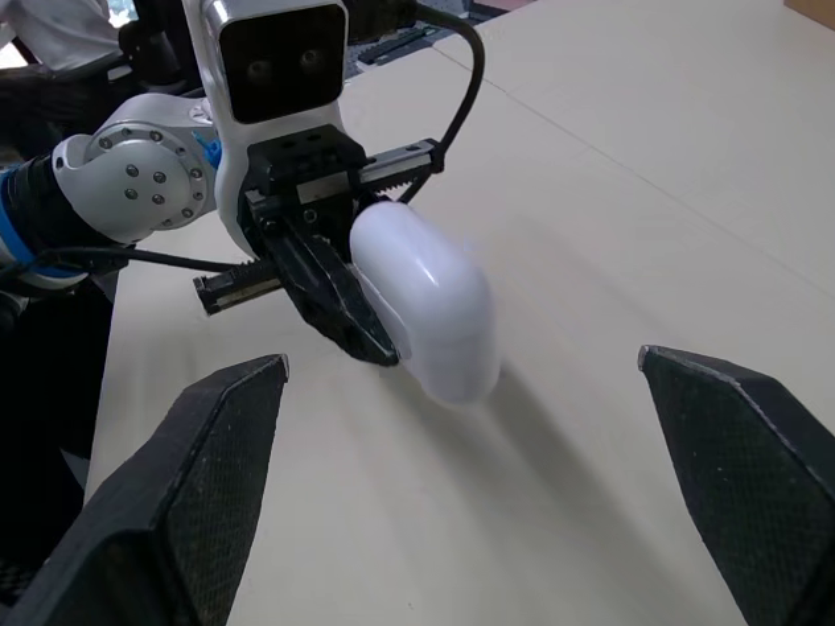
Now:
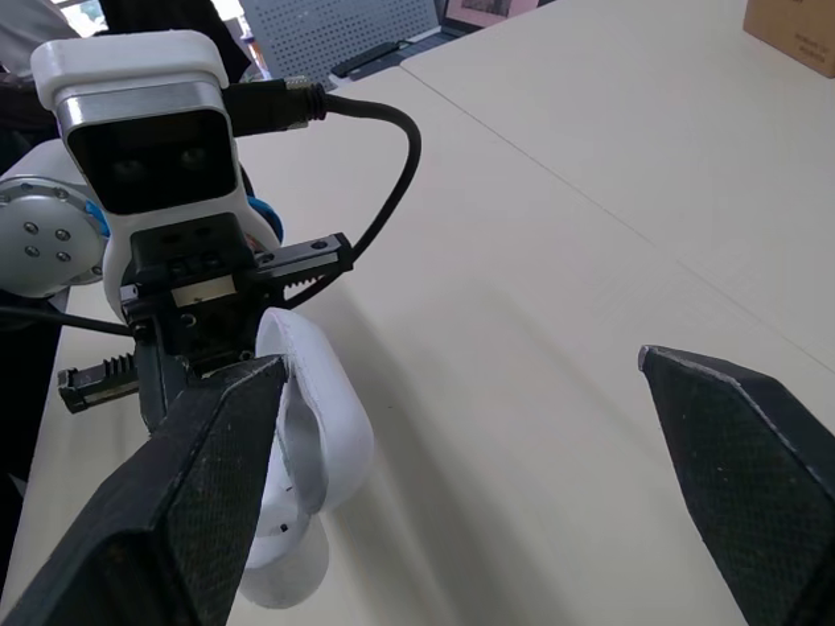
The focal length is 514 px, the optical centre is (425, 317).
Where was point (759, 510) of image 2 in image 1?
on the gripper
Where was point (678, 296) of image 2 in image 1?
[719, 256]
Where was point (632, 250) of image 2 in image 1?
[672, 214]
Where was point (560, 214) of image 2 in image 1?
[599, 182]
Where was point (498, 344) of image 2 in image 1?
[543, 300]
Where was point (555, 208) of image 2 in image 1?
[594, 176]
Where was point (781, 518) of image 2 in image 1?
on the gripper
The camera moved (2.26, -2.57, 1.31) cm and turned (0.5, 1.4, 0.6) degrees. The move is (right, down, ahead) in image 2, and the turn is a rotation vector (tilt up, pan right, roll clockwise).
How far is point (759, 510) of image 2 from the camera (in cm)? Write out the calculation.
Match in image 1: it moves with the camera, so can't triangulate
Depth by eye ~ 6.7 cm
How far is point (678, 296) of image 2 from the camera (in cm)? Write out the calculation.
Match in image 1: (719, 256)
Lens distortion: small
With the camera's turn undone = (719, 256) rotated by (-0.5, -1.4, -0.6) degrees = (702, 258)
Shift in y = 258 - 296 = -38 px
Pixels from centre = 258 - 317 = -59 px
Depth = (focal length * move down - pixels from centre * move ahead) / shift = (514 * (-2.57) - (-59) * 1.31) / (-38) = (-1320.98 - (-77.29)) / (-38) = -1243.69 / (-38) = 32.7 cm
